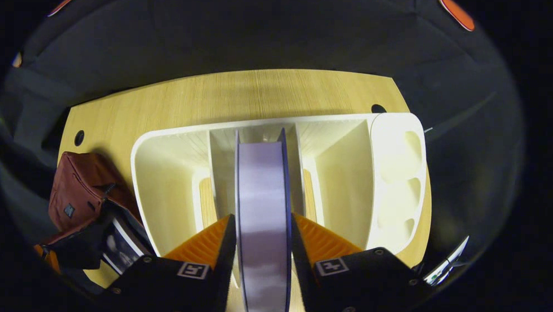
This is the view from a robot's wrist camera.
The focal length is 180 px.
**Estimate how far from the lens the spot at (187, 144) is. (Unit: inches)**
6.5 in.

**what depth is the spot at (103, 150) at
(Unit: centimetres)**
28.1 cm.

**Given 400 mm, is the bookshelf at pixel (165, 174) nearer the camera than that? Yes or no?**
Yes.

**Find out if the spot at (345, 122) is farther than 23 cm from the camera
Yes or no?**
No.

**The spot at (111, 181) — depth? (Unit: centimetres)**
23.6 cm.

